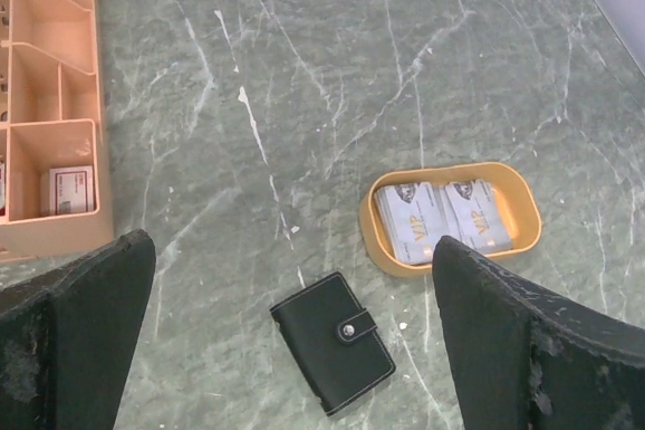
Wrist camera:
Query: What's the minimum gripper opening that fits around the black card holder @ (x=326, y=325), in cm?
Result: 7.9 cm
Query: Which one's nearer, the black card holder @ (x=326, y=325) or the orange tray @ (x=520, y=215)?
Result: The black card holder
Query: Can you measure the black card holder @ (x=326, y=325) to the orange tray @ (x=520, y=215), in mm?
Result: 254 mm
